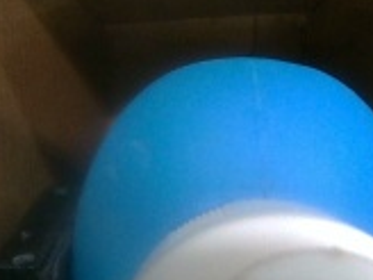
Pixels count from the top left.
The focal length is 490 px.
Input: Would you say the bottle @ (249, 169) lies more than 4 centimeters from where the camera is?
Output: yes
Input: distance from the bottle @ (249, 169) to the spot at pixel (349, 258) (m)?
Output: around 0.019 meters
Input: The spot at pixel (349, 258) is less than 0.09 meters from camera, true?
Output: yes
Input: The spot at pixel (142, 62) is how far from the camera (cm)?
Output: around 23.1 centimeters
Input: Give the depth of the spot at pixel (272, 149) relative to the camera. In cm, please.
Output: around 7.1 centimeters
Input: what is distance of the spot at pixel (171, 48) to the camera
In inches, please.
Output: around 9.1 inches
